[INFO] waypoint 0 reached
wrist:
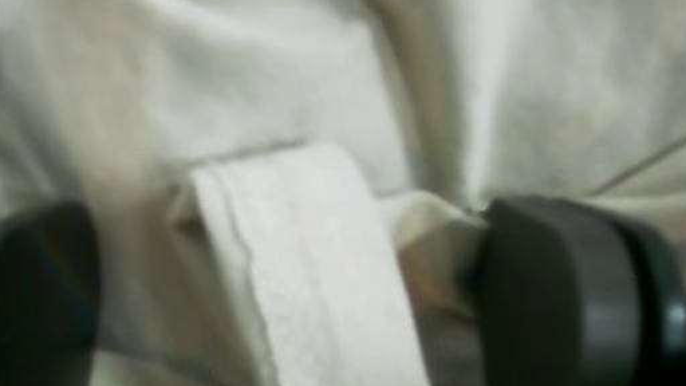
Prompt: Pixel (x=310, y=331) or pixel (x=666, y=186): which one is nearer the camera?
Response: pixel (x=310, y=331)

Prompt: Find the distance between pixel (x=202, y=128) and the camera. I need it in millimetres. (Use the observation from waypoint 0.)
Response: 108

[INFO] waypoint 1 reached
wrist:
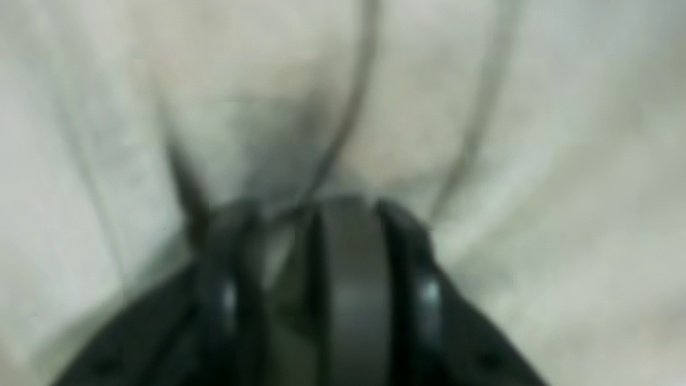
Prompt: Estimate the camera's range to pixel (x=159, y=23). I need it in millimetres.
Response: 116

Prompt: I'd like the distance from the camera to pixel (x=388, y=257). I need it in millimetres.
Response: 96

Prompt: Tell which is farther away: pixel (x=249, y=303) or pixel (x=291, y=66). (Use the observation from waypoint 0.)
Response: pixel (x=291, y=66)

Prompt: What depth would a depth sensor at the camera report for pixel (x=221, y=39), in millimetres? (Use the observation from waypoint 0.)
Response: 108

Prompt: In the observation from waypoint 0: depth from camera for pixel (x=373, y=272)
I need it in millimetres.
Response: 91

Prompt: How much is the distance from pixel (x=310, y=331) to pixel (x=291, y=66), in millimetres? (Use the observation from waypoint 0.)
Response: 43

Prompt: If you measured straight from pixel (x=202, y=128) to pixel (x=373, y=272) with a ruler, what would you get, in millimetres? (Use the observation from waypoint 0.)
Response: 35

